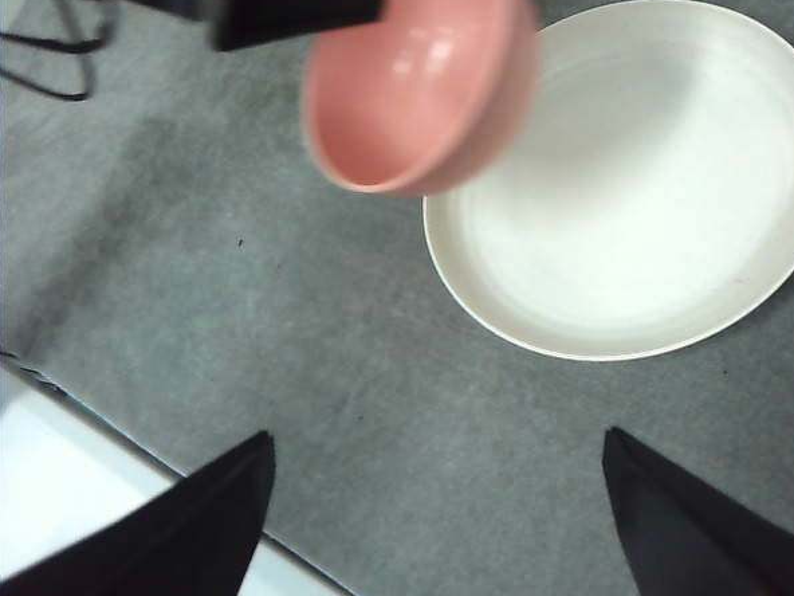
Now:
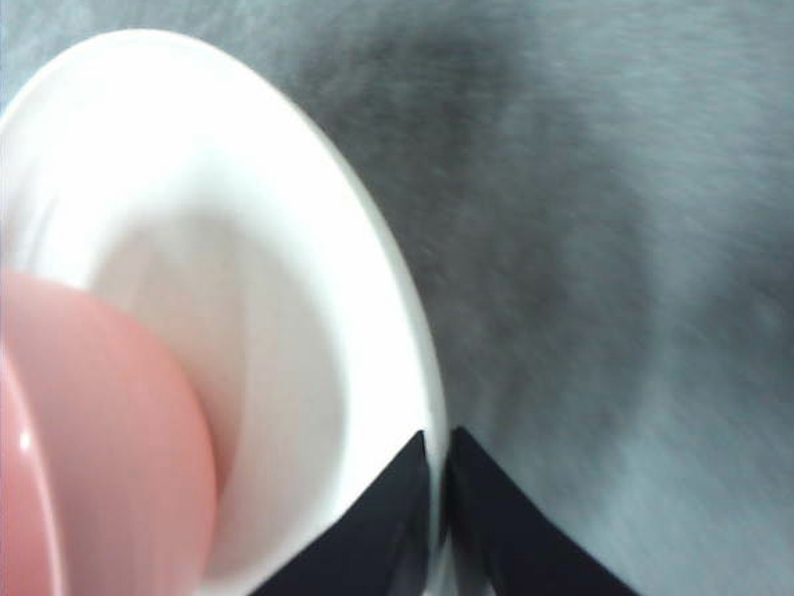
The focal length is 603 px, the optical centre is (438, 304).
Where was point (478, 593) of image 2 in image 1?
on the gripper
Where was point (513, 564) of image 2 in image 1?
on the gripper
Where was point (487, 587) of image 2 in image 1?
on the gripper
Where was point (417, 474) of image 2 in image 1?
on the gripper
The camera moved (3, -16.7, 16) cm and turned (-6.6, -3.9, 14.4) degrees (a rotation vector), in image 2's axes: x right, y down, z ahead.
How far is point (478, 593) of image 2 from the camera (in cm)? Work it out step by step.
Match in image 1: it moves with the camera, so can't triangulate
Depth by eye ≈ 9.1 cm
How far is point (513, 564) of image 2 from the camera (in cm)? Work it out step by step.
Match in image 1: it moves with the camera, so can't triangulate
Depth by eye ≈ 7.5 cm
